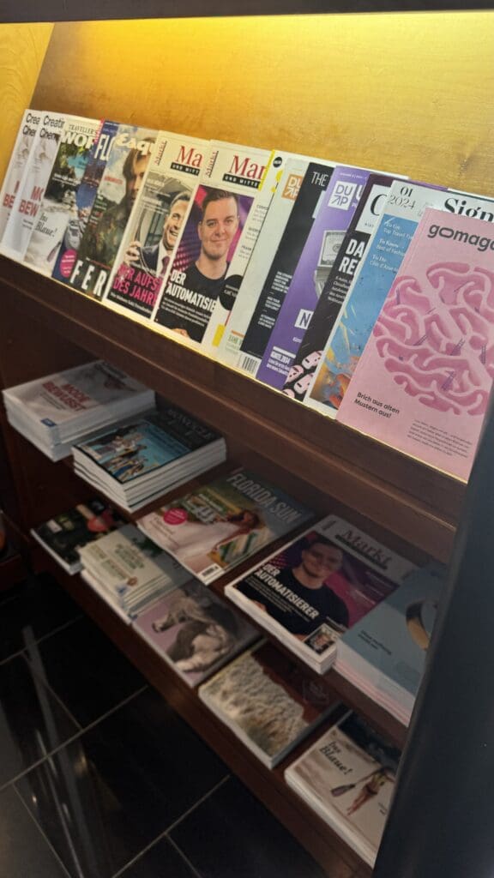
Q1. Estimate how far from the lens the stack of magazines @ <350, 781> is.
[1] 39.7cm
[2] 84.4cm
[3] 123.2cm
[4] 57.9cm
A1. 3

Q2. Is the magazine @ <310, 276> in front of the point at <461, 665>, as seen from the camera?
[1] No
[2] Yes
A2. 1

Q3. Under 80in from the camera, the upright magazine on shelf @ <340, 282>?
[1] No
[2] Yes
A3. 2

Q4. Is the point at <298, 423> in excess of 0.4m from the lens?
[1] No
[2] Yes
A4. 2

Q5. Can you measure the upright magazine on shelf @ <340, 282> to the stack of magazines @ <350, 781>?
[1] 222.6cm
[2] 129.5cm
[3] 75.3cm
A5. 3

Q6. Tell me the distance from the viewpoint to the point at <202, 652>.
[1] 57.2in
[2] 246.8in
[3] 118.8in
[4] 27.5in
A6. 1

